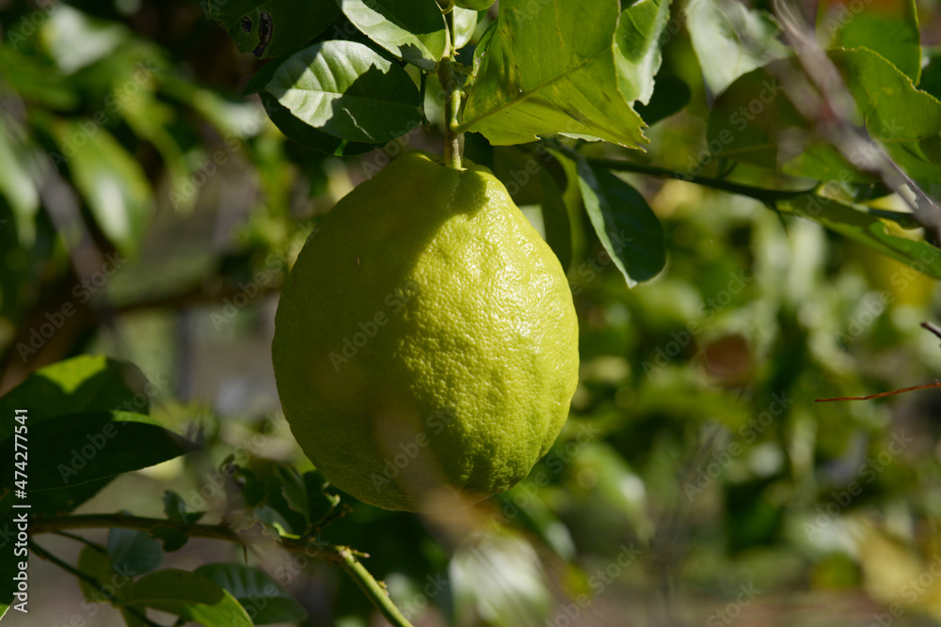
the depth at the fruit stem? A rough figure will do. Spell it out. thirty-six centimetres
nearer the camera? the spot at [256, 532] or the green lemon the green lemon
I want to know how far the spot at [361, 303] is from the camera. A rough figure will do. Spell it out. thirty-four centimetres
